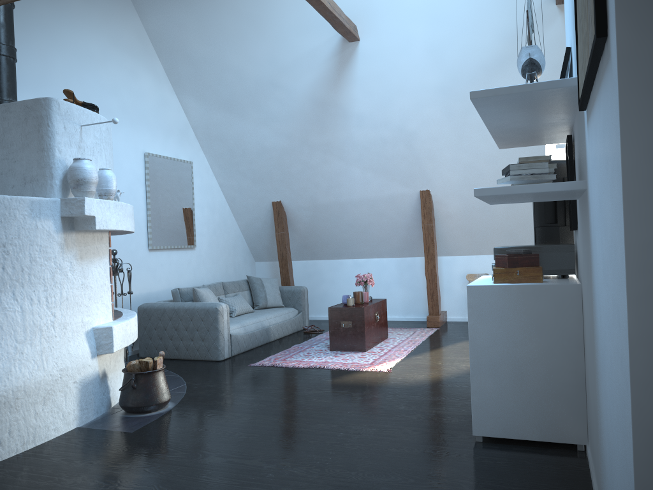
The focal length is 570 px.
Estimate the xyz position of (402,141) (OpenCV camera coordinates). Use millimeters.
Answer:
(966, -1305, 7166)

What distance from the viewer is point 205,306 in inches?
239

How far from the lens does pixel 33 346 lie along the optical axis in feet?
11.9

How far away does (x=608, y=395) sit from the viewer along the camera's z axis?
1813mm

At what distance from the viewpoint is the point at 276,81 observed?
7.05m

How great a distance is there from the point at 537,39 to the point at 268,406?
15.1 feet

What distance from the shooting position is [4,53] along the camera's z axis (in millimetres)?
4616

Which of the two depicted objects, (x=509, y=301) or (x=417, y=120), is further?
(x=417, y=120)

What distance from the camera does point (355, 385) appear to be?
4.75 metres

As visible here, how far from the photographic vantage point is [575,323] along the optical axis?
10.2 feet

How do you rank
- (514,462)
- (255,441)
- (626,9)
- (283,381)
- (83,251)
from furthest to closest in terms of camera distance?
(283,381)
(83,251)
(255,441)
(514,462)
(626,9)

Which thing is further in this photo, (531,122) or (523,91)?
(531,122)

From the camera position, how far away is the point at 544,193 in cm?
252

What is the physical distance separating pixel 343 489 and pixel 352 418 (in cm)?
112

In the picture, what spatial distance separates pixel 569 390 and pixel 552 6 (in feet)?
13.7

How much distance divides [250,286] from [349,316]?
82.4 inches

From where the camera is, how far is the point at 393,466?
119 inches

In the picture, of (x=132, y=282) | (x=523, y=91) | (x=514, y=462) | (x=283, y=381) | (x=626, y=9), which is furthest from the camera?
(x=132, y=282)

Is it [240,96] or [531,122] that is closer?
[531,122]

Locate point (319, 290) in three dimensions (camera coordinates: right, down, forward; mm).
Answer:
(-107, 727, 9017)

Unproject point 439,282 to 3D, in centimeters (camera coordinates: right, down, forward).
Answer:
(157, 53, 787)

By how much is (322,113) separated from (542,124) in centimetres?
428

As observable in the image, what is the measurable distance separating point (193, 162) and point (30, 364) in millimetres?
4713
